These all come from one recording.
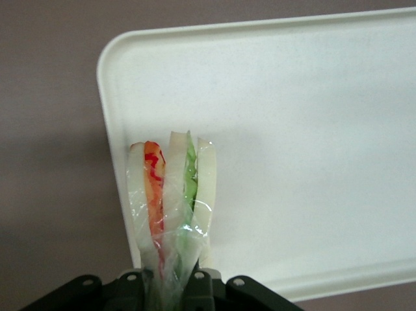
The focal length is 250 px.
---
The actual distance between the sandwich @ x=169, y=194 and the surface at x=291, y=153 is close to 0.144 meters.
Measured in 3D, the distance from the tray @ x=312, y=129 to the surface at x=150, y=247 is 0.184 meters.
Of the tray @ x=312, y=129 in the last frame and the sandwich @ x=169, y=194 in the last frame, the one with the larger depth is the tray.
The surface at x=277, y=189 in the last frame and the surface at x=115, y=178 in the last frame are 0.152 meters apart.
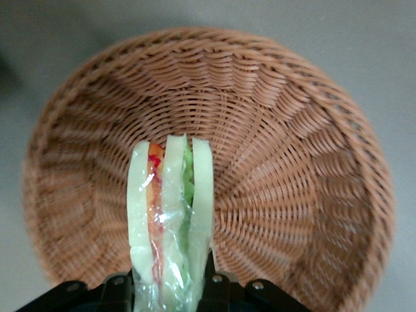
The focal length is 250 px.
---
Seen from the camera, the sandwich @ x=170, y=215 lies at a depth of 0.124 meters.
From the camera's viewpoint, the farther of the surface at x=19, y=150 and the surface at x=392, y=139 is the surface at x=19, y=150.
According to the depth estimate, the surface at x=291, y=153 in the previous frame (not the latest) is 0.239 meters from the camera.
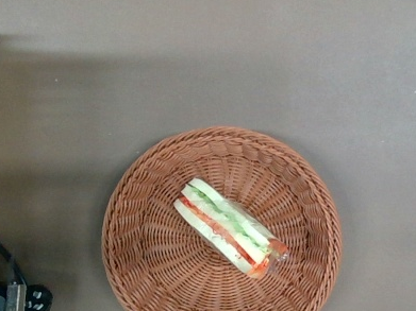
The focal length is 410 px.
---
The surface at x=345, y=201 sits 0.533 meters from the camera.
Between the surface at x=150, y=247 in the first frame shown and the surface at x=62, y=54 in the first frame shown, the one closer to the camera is the surface at x=150, y=247 in the first frame shown.
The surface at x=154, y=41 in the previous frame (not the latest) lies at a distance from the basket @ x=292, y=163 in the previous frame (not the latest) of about 0.143 meters.
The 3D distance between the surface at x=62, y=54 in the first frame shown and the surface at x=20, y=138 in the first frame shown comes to 0.081 meters.
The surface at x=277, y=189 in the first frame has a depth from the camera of 0.245 meters.
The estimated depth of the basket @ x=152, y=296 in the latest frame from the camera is 0.541 meters.
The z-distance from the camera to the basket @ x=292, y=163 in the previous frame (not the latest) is 0.214 meters.
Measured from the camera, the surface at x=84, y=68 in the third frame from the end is 0.208 meters away.
